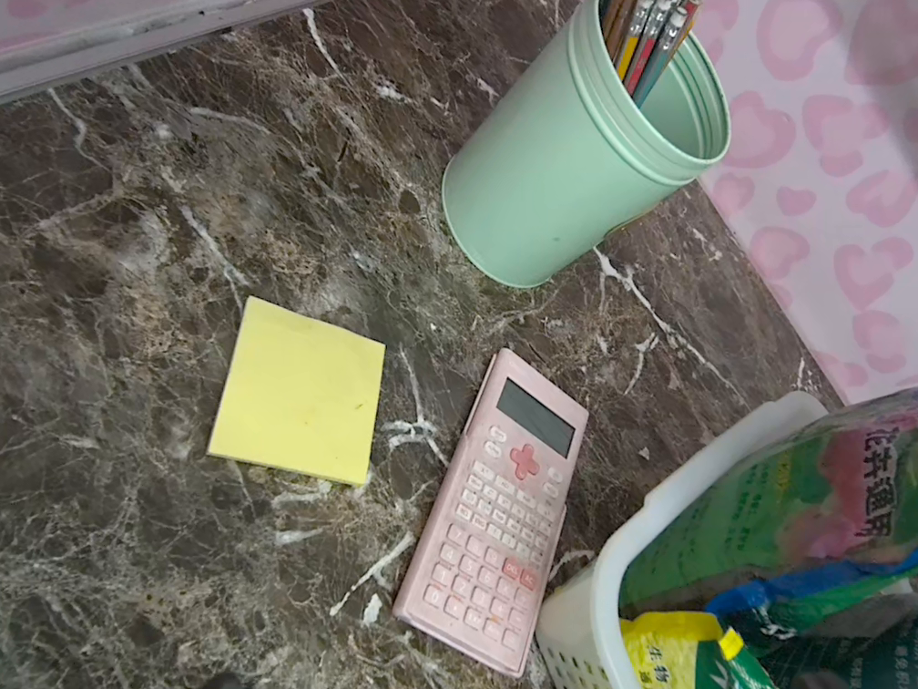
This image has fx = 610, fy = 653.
The pink calculator length? 6.2 inches
